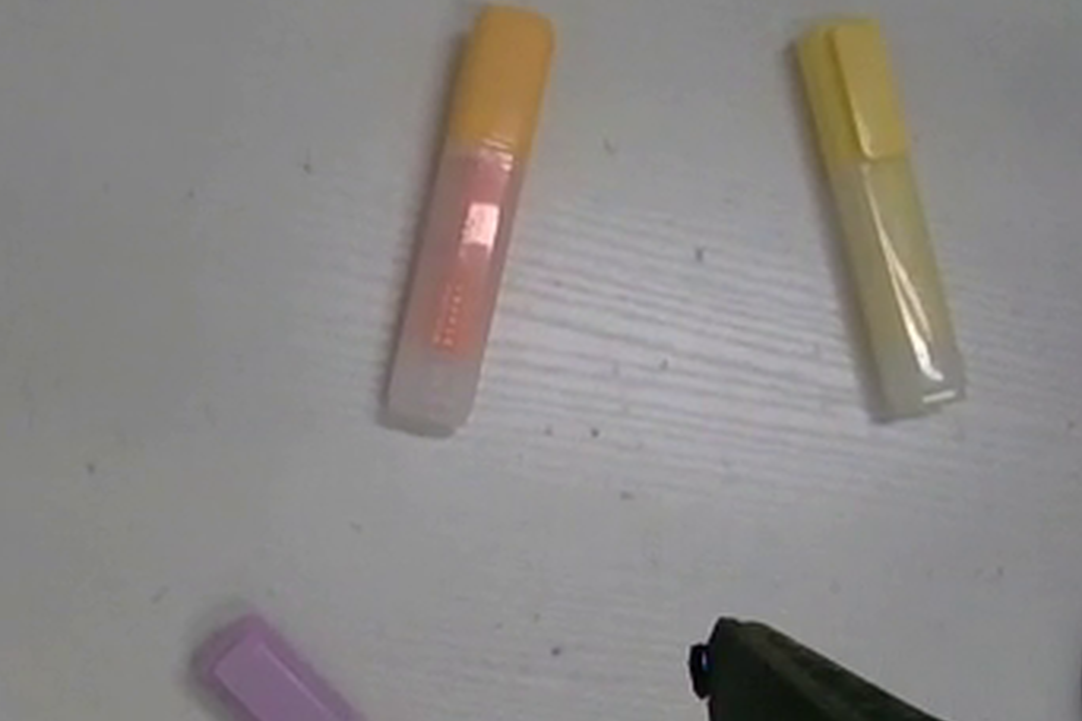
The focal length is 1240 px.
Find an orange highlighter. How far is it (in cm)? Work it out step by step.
Position in the image: (504, 74)
Endpoints: (421, 430), (517, 8)
Size in pixels = √((517 − 421)² + (430 − 8)²) = 433 px
Real size ≈ 11.9 cm
Distance from the camera = focal length × real size / size in pixels = 1240 × 11.9 / 433 = 34.1 cm
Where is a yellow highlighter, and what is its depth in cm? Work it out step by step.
Position in the image: (849, 67)
Endpoints: (837, 23), (926, 412)
Size in pixels = √((926 − 837)² + (412 − 23)²) = 399 px
Real size ≈ 11.5 cm
Distance from the camera = focal length × real size / size in pixels = 1240 × 11.5 / 399 = 35.7 cm
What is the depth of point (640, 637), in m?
0.348
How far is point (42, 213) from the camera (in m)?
0.336
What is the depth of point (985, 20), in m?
0.376
